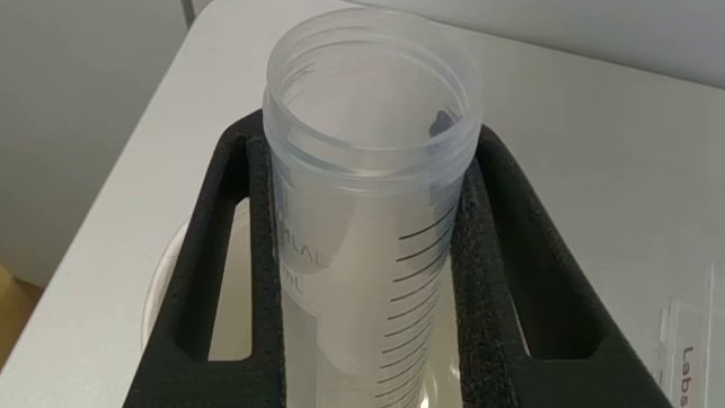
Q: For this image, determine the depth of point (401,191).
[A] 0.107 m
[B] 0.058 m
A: [A]
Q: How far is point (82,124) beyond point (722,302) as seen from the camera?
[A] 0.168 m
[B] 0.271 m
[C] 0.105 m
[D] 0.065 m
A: [B]
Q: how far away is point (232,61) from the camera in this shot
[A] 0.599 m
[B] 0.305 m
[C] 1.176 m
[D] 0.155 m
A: [B]
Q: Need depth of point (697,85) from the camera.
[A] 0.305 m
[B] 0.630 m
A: [A]
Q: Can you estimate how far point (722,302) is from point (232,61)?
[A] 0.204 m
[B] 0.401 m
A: [A]
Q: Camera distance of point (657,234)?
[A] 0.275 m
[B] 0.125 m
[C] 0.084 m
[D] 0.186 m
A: [A]
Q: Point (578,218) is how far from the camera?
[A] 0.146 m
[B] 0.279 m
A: [B]
